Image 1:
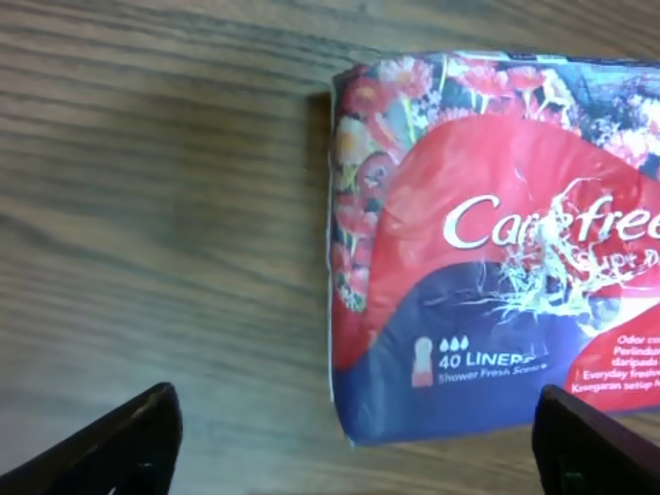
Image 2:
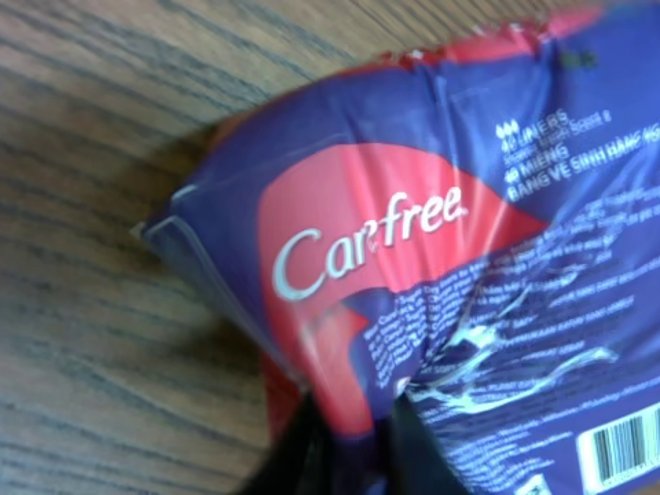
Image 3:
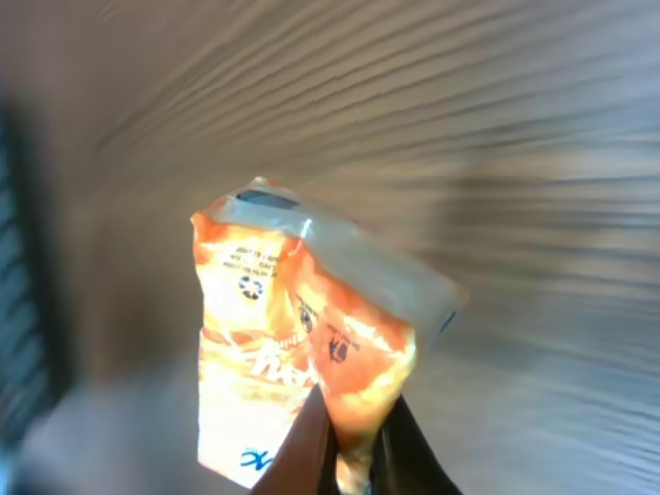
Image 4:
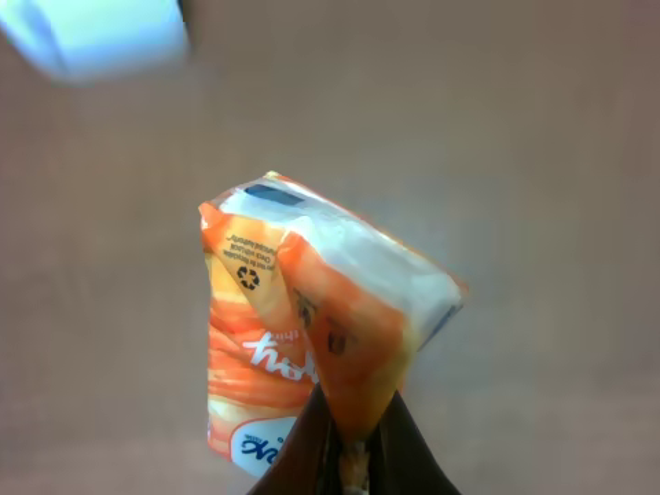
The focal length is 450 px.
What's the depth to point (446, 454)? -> About 19.9 cm
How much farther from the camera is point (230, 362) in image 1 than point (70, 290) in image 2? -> 7.5 cm
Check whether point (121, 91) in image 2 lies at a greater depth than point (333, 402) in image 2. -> Yes
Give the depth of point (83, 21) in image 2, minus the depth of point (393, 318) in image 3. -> 3.6 cm
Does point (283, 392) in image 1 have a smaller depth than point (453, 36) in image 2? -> No
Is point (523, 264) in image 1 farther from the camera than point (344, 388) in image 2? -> Yes
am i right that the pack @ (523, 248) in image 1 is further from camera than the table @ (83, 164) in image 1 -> No
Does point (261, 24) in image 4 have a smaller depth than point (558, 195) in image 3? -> No
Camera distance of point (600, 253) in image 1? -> About 12.3 cm
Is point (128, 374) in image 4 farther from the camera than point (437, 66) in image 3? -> Yes
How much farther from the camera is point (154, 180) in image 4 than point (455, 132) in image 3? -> 8.1 cm
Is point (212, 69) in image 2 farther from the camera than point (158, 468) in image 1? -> Yes
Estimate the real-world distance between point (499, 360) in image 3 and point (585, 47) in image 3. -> About 11.4 cm
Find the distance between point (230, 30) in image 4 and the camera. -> About 26.9 cm
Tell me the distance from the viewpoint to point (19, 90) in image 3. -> About 44.5 cm
